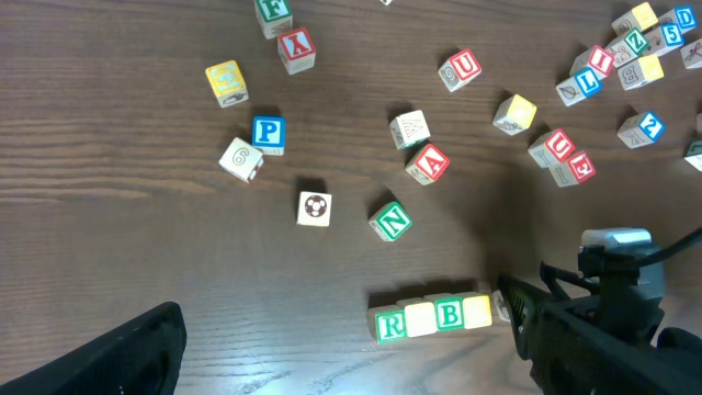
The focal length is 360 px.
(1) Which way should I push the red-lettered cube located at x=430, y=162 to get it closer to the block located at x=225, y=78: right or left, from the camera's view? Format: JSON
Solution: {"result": "left"}
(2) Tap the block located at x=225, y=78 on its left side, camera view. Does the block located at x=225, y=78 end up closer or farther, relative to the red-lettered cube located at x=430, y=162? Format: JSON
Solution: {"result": "closer"}
